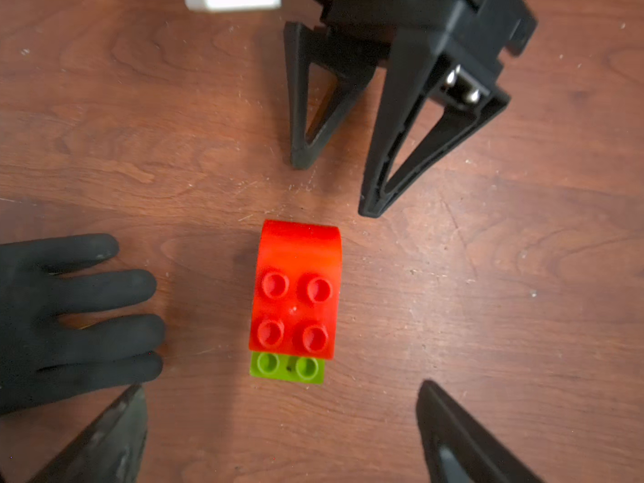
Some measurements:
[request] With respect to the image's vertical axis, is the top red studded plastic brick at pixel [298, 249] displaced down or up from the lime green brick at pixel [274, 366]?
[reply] up
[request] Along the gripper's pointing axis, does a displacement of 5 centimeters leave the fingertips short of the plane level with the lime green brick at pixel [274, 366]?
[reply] no
